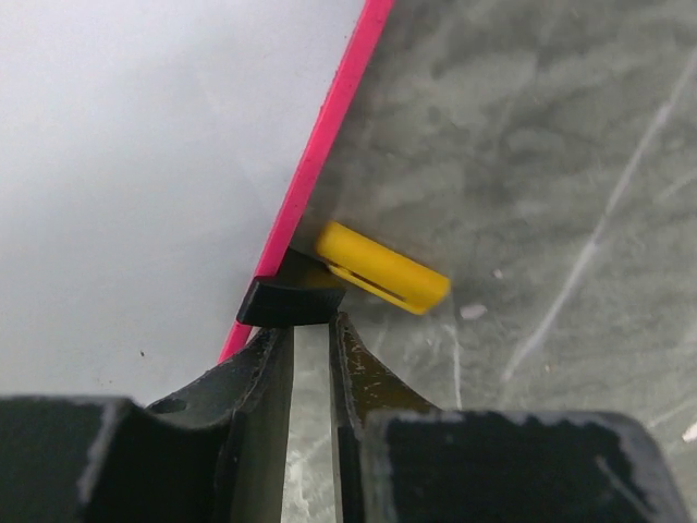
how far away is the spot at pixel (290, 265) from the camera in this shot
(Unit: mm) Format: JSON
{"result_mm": 138}
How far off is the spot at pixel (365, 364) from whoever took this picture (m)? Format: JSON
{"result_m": 0.096}
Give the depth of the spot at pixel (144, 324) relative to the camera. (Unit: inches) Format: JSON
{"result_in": 6.2}
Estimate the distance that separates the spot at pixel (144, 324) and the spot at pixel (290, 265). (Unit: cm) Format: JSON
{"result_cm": 5.9}
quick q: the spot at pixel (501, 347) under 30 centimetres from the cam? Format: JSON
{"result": true}
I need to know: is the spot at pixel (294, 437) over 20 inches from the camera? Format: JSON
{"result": false}
